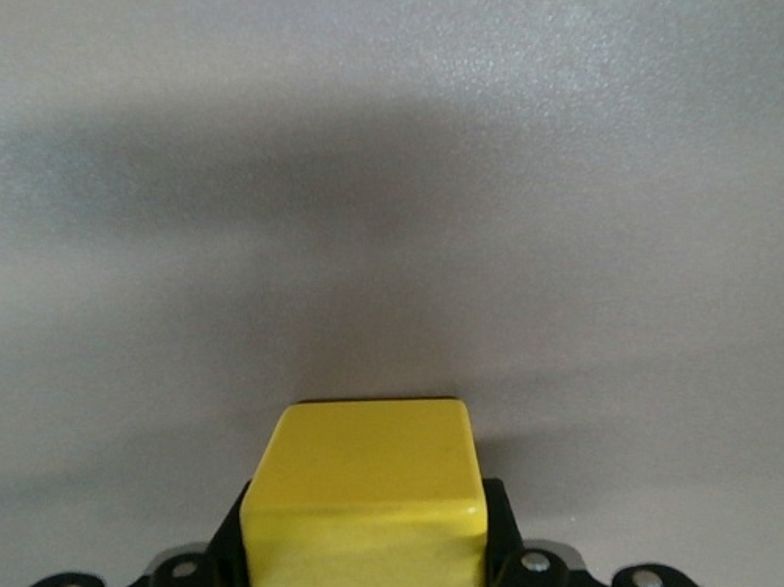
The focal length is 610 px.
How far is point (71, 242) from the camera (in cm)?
14.9
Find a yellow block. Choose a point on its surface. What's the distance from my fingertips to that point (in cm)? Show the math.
Where the fingertips would meet: at (374, 508), depth ≈ 16.4 cm
Yellow block: at (364, 511), depth ≈ 11.7 cm
Forward = object depth - fingertip depth = 11.7 - 16.4 = -4.7 cm
Right of the fingertips ≈ 0.1 cm
Down from the fingertips ≈ -1.6 cm
Straight-line distance = sqrt(forward^2 + right^2 + down^2) = sqrt((-4.7)^2 + 0.1^2 + (-1.6)^2) = 5.0 cm
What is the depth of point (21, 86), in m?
0.139
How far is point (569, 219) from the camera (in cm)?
15.0
